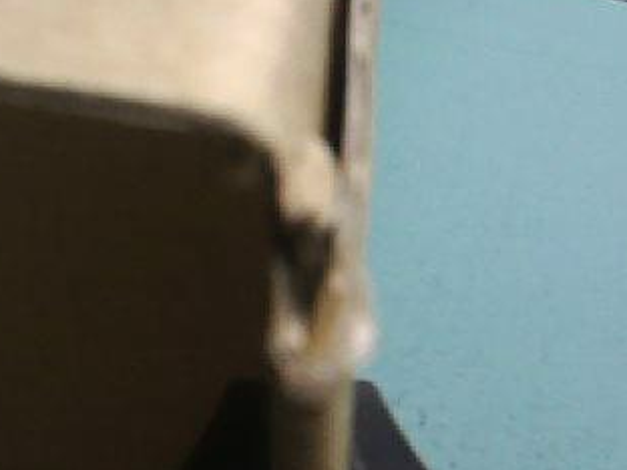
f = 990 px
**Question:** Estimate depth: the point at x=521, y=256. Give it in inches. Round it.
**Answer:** 13 inches

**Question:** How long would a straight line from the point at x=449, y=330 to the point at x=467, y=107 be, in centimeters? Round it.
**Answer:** 11 centimeters

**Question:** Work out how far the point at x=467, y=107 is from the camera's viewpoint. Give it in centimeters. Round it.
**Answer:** 39 centimeters

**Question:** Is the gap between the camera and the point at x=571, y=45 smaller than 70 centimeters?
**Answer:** Yes

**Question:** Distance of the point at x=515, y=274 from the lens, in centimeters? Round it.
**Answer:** 34 centimeters

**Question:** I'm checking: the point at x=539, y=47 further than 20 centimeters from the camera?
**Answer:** Yes

